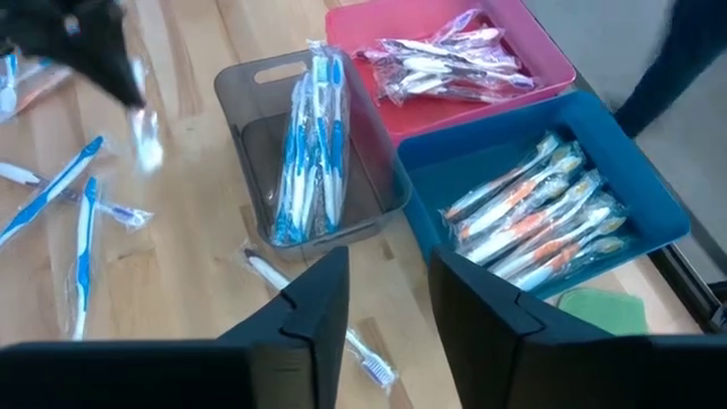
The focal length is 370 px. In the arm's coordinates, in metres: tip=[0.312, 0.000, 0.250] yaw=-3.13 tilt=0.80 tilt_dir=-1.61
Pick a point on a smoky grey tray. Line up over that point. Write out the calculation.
Smoky grey tray: at (252, 84)
Spot straight below the gripper: (360, 341)
Offset right in the picture ≈ -0.115 m
Offset up in the picture ≈ 0.242 m
Picture right, in the arm's axes = (cos(yaw), sin(yaw)) = (cos(-3.13), sin(-3.13)) = (-1.000, -0.012)
Picture up, in the arm's axes = (-sin(yaw), cos(yaw)) = (0.012, -1.000)
Move = offset right × picture right + offset up × picture up = -0.115 × (-1.000, -0.012) + 0.242 × (0.012, -1.000) = (0.118, -0.241) m
Target = tip + move = (0.312, 0.000) + (0.118, -0.241) = (0.430, -0.241) m
Distance to move = √(0.118² + (-0.241)²) = 0.268 m
Already lined up (within 0.02 m)? 0.268 ≥ 0.02, so no
